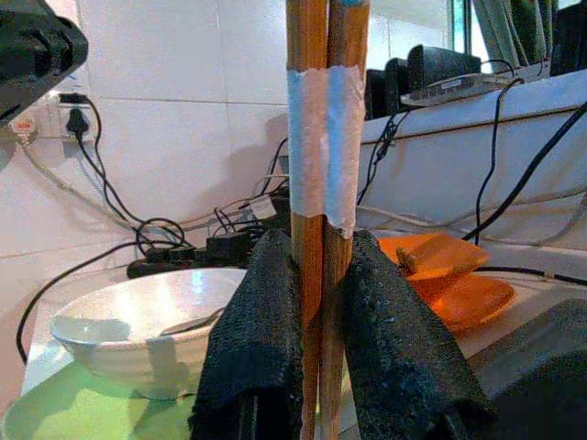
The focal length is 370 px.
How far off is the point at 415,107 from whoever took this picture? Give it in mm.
Somewhere near 554 millimetres.
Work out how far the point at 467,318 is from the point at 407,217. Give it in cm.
Straight line: 28.3 centimetres.
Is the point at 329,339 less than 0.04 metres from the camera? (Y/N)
N
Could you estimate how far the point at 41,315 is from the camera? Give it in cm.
That's 46.0 centimetres.
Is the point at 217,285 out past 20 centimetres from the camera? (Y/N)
Y
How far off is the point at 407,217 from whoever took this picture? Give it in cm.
Somewhere near 59.8 centimetres.
